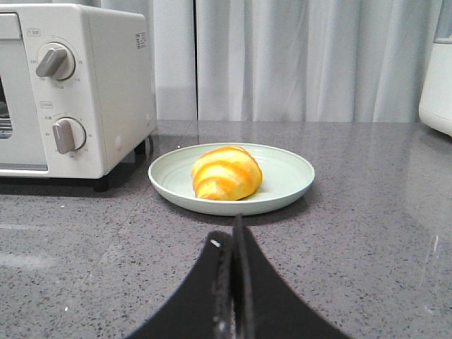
To line up with the white appliance at (78, 102), the gripper must shift left.
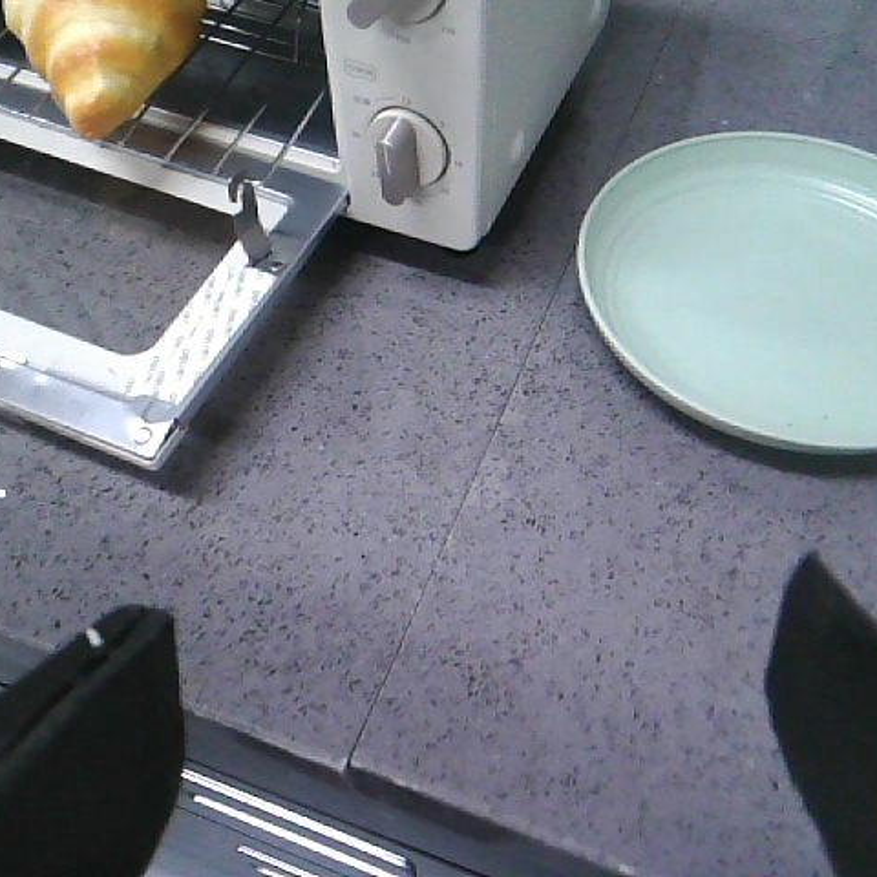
To line up with the white appliance at (390, 114), the gripper must shift left.
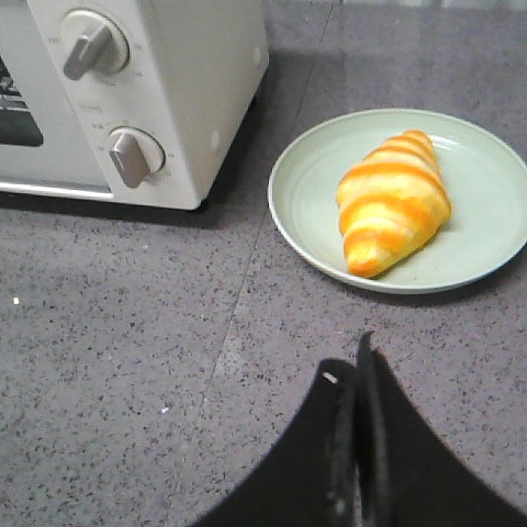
To line up with the white appliance at (123, 96), the gripper must shift left.
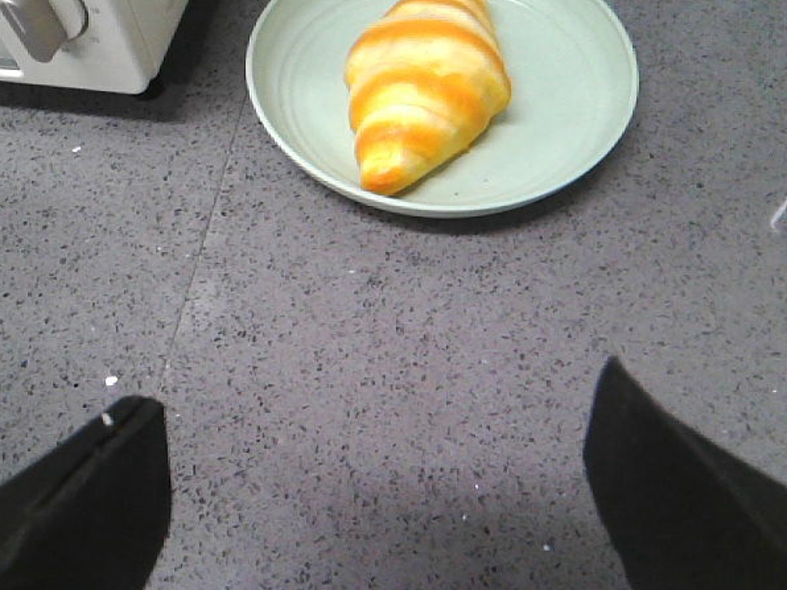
To line up with the white appliance at (83, 24), the gripper must shift left.
